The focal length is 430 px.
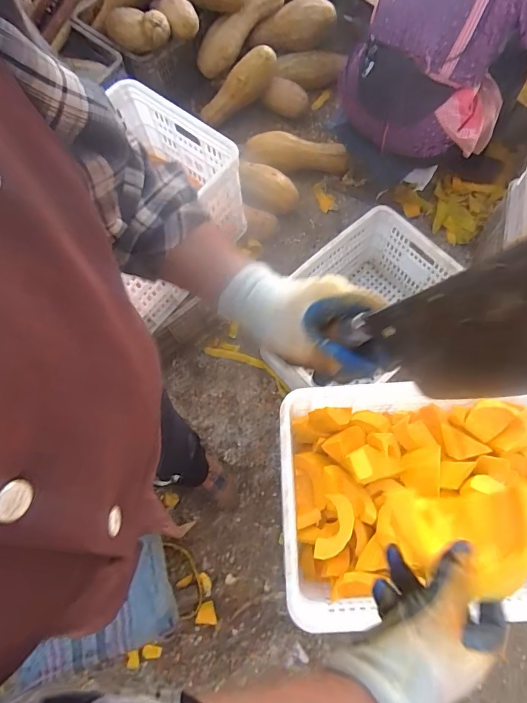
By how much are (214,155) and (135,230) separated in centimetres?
77.2

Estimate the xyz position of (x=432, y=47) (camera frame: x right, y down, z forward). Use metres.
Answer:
(0.445, -0.797, 1.040)

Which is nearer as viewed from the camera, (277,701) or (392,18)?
(277,701)

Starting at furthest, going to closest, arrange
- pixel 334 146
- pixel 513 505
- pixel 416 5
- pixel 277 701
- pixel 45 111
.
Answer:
pixel 334 146, pixel 416 5, pixel 513 505, pixel 277 701, pixel 45 111

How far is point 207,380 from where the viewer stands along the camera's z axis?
4.480 feet

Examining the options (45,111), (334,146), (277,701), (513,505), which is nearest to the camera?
(45,111)

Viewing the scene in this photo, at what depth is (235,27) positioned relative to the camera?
1.554 metres

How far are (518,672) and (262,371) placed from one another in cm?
104.4

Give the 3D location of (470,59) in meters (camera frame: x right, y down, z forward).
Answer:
(0.543, -0.766, 1.035)

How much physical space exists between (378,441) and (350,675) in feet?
1.800

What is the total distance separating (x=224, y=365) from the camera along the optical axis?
137.9 cm

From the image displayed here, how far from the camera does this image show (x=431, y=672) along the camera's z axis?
27.6 centimetres

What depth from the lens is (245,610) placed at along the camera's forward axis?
46.03 inches

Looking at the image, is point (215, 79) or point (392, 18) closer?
point (392, 18)

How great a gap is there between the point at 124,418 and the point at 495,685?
4.390ft

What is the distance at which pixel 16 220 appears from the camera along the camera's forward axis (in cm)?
19.6

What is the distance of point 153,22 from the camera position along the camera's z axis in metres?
1.322

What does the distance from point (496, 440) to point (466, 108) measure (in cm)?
92.9

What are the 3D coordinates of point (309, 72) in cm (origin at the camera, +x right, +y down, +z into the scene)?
(20.4, -123.7, 180.3)

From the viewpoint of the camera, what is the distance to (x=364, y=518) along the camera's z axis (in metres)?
0.792

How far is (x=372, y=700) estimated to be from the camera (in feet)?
0.895

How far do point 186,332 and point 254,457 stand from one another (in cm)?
42.1

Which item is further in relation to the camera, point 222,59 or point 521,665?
point 222,59
